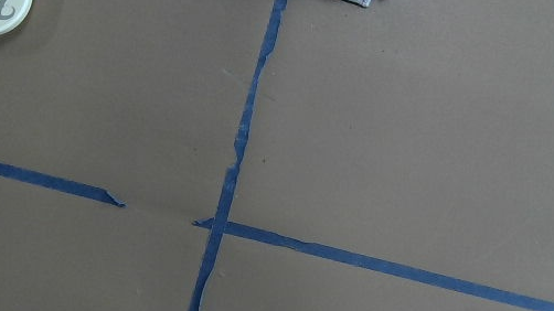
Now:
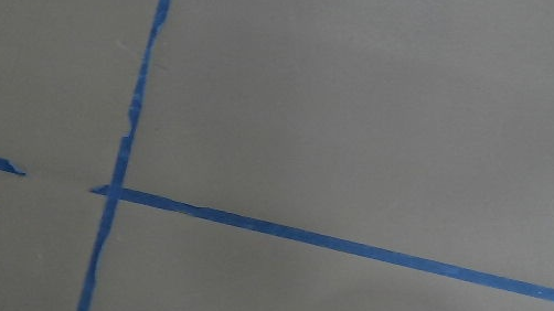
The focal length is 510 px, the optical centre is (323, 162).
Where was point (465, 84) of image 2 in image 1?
out of view
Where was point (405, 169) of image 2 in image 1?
[513, 206]
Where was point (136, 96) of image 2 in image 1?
[242, 127]
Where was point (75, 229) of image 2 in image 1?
[176, 264]
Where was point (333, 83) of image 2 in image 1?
[443, 118]
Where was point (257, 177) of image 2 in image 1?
[365, 212]
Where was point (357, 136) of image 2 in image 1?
[465, 172]
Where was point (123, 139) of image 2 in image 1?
[228, 171]
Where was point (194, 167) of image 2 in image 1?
[301, 201]
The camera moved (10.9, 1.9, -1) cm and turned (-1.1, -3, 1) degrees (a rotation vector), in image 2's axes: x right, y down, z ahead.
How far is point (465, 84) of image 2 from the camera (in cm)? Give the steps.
Same point in image 1: out of view, so can't triangulate
Estimated depth ≈ 41.7 cm
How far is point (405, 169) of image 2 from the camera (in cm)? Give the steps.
Same point in image 1: (513, 206)
Lens distortion: small
With the camera's turn undone = (513, 206) rotated by (1.1, 3, -1) degrees = (544, 193)
Parallax in x = 544 - 405 = 139 px
Pixels from centre = 544 - 323 = 221 px
Depth = (focal length * move right - pixels from centre * move ahead) / parallax = (510 * 10.9 - 221 * (-1)) / 139 = (5559 - (-221)) / 139 = 5780 / 139 = 41.6 cm
